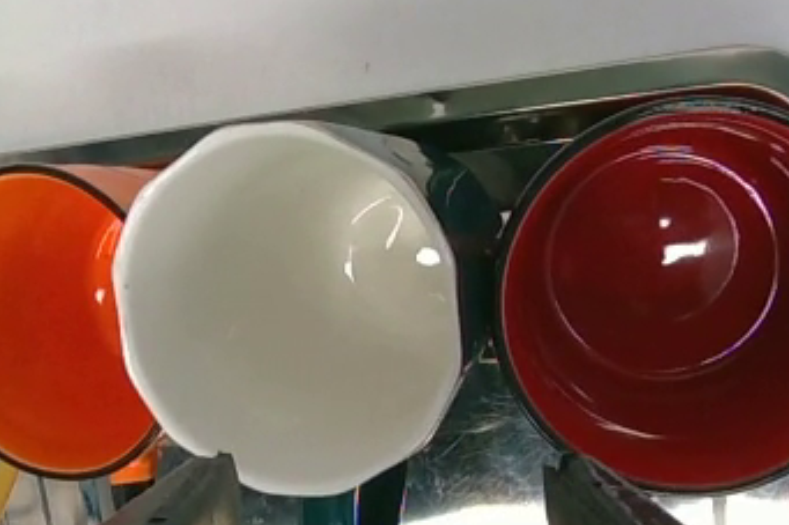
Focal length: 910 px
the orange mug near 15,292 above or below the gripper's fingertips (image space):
above
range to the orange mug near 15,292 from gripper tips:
18.7 centimetres
